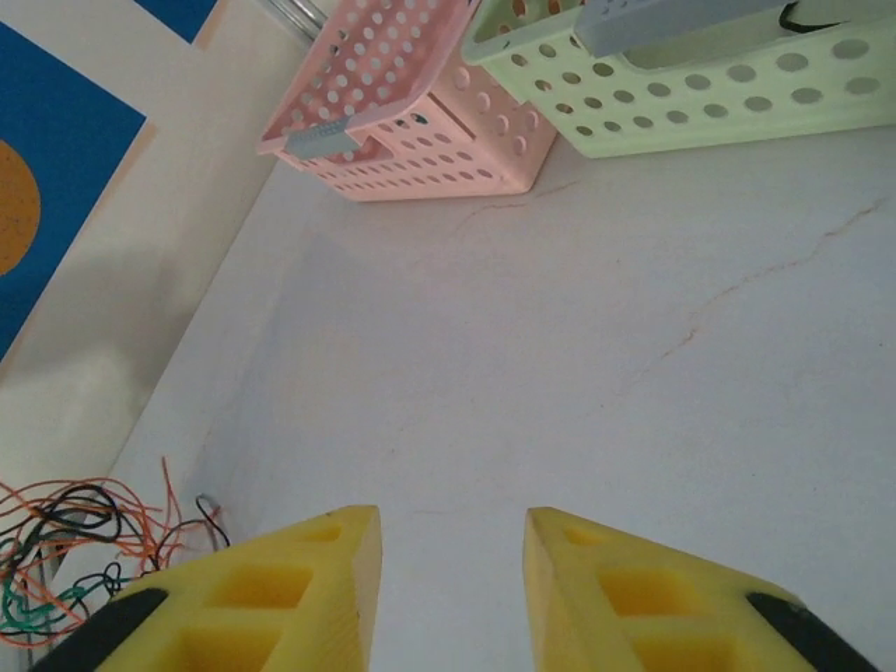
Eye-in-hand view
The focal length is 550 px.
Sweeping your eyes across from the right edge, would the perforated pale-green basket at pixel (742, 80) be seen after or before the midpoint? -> Before
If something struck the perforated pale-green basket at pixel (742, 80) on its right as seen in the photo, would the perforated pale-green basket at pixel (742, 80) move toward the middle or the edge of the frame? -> The middle
